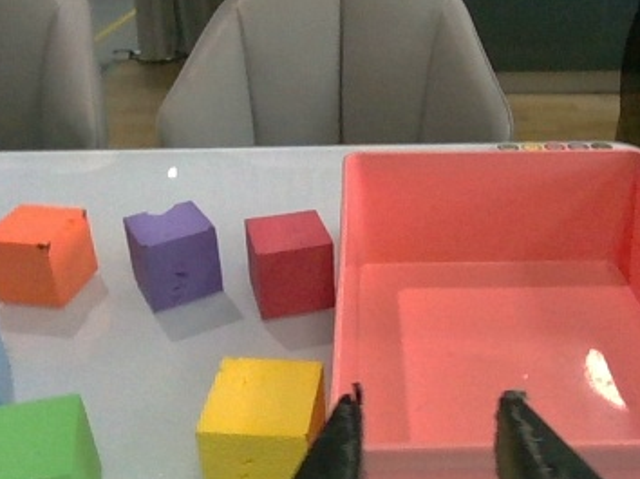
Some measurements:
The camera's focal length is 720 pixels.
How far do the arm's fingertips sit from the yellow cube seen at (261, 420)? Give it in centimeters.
29.4 cm, roughly.

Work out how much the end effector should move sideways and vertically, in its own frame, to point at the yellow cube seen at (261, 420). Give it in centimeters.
It's 5.1 cm left and 20.1 cm down.

